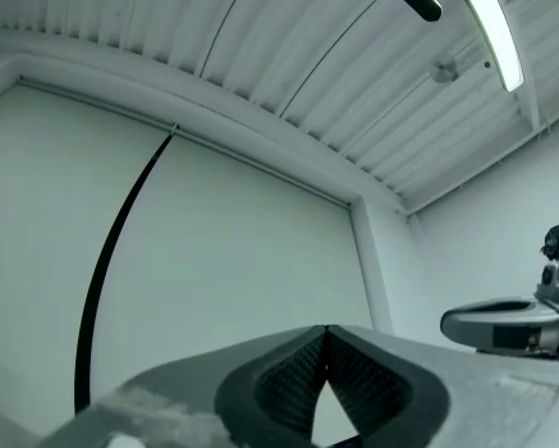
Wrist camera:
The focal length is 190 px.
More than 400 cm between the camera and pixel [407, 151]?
No

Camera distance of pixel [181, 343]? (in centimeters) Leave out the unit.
79.3

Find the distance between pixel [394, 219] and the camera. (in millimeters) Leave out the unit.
1945

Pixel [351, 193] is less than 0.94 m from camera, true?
No

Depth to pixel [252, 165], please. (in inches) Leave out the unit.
60.9

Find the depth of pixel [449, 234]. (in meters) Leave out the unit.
1.661

